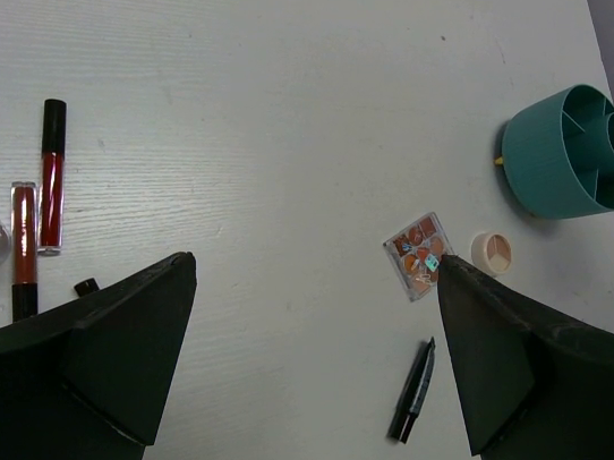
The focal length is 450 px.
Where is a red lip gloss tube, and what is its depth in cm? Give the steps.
Location: (56, 108)
Endpoints: (50, 254), (55, 100)
Span in the image = sqrt((55 - 50)^2 + (254 - 100)^2) = 154 px
True span: about 10.5 cm
Distance = focal length * true span / span in the image = 450 * 10.5 / 154 = 30.7 cm
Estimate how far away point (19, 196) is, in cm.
28.4
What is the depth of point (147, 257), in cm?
32.3
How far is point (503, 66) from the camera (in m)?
0.59
